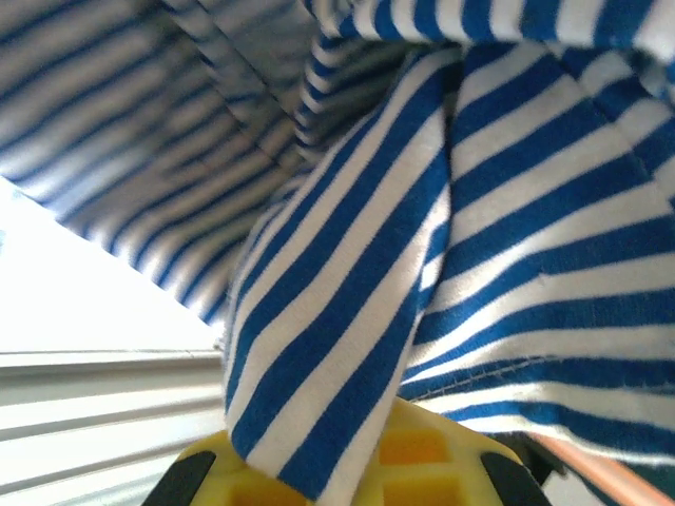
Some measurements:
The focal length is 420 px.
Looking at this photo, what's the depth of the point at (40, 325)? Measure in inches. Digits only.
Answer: 5.7
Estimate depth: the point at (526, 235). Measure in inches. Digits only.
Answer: 3.1
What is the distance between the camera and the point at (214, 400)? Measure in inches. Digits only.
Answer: 8.7
